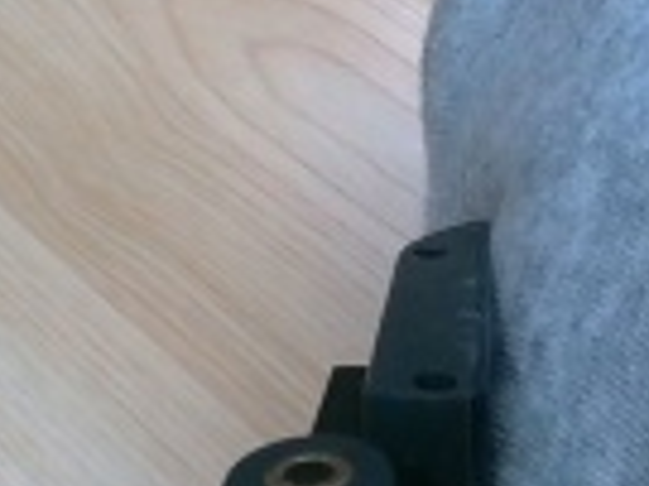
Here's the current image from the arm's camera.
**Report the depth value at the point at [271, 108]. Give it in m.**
0.172

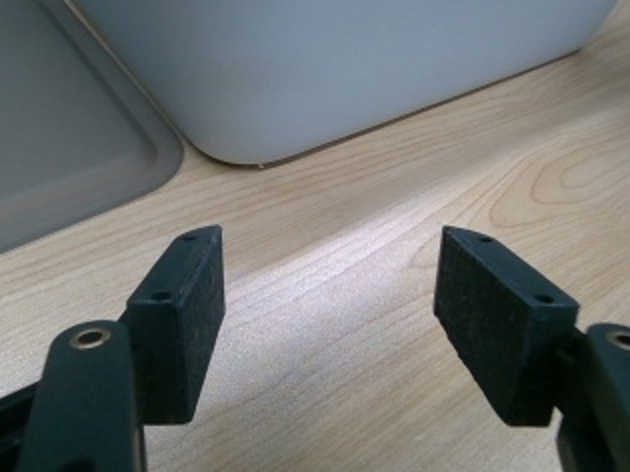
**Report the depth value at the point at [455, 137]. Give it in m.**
0.219

